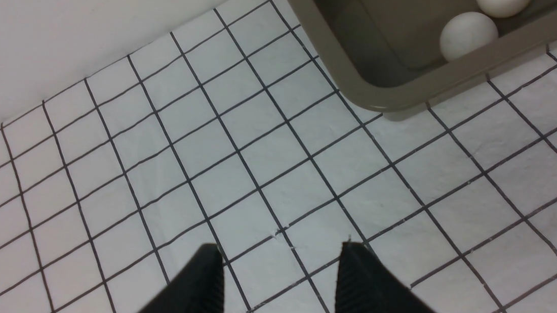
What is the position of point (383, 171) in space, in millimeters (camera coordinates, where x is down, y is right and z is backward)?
(11, 78, -342)

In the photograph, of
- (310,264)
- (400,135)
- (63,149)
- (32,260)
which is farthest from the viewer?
(63,149)

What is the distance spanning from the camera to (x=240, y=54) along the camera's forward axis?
1.366 feet

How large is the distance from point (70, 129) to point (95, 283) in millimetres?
152

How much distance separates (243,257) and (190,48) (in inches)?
8.19

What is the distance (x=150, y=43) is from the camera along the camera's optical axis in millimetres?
446

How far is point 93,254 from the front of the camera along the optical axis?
14.63 inches

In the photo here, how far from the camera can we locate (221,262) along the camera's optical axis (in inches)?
4.13

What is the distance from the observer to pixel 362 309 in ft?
0.31

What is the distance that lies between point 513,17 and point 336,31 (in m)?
0.14

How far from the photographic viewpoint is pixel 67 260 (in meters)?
0.38

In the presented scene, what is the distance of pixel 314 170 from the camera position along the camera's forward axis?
1.166 feet

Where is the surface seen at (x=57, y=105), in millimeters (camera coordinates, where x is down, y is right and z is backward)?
(-50, -214, -442)

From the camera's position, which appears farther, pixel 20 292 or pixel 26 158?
pixel 26 158

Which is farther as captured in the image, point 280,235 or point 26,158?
point 26,158

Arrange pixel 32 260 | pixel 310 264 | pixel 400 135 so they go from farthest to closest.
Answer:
pixel 32 260 → pixel 400 135 → pixel 310 264

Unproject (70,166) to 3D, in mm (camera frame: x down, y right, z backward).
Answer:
(9, -188, -412)

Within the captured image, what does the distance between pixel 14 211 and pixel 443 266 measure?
36.1 centimetres

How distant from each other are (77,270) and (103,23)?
21.4 cm

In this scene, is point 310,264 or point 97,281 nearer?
point 310,264

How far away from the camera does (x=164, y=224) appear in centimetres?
36.7

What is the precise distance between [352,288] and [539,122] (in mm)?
290

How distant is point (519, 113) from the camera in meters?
0.34
